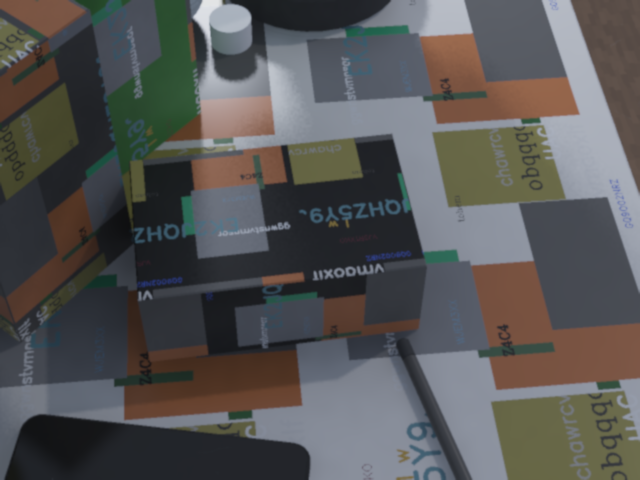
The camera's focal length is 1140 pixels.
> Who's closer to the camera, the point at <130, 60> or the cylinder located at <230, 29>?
point at <130, 60>
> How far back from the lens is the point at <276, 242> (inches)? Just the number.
25.2
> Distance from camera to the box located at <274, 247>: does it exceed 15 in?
yes
